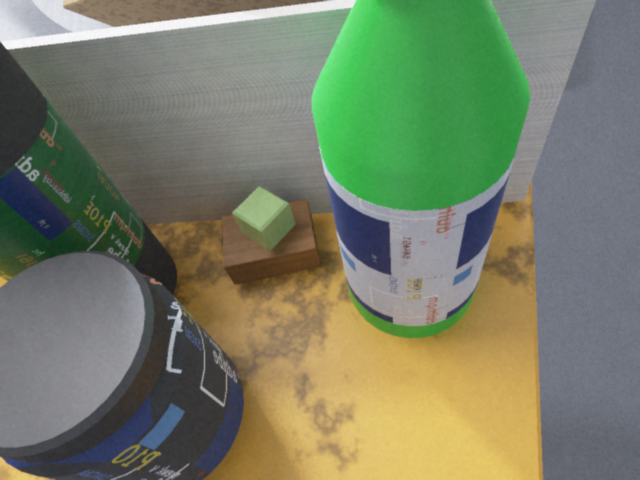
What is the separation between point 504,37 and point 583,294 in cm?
121.0

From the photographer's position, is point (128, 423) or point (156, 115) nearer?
point (128, 423)

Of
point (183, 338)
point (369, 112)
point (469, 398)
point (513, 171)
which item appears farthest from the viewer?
point (513, 171)

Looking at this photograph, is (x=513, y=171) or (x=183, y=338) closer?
(x=183, y=338)

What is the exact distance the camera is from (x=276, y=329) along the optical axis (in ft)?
0.762

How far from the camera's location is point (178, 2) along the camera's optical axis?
0.205 meters

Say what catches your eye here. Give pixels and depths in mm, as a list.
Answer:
- block (264,218): 221 mm

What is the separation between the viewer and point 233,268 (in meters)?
0.236

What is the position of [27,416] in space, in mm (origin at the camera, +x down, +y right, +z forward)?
(48, -79, 126)

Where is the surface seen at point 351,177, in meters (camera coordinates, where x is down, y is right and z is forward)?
(-0.018, 0.009, 0.136)

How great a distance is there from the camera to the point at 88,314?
0.463 ft

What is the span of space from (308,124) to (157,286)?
0.097 meters

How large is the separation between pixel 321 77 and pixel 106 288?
0.302 ft

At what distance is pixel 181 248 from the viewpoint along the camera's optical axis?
268 millimetres

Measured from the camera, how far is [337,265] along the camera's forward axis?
24.7 centimetres

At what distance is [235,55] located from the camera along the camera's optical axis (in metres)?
0.182

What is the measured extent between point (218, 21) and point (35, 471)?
15.8cm

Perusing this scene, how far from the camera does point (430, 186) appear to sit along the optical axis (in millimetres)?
127
